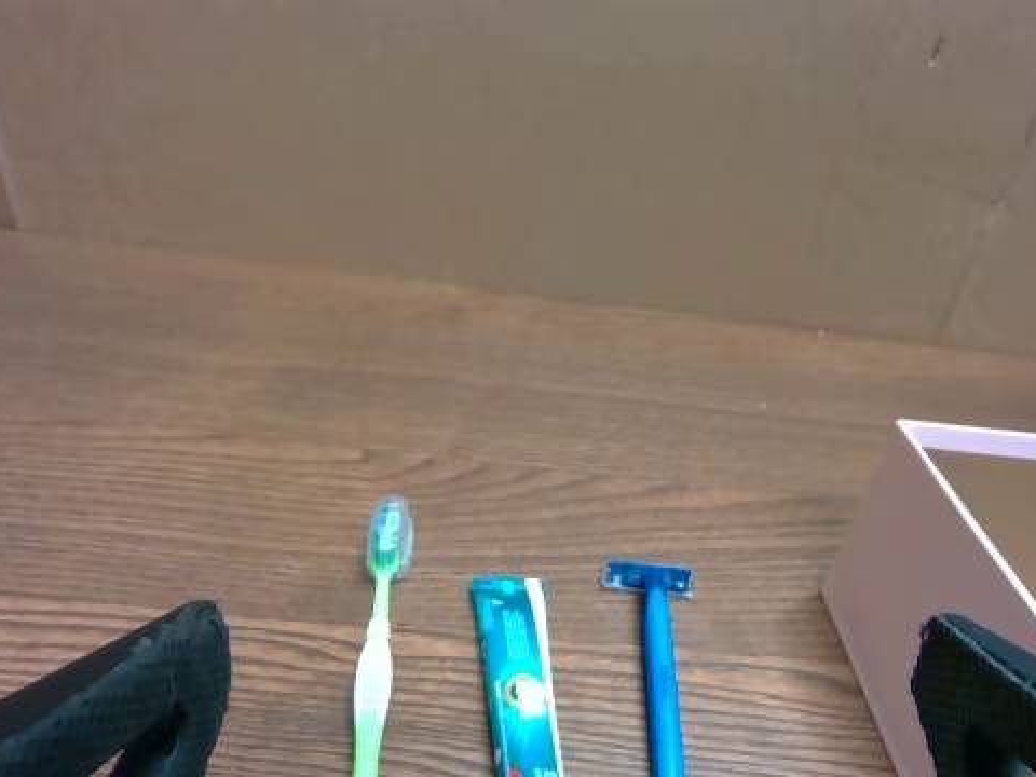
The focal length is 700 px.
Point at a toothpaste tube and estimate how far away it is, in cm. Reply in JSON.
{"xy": [512, 605], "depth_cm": 30.1}
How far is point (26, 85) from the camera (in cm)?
51.6
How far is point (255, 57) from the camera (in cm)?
50.9
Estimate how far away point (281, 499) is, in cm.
35.0
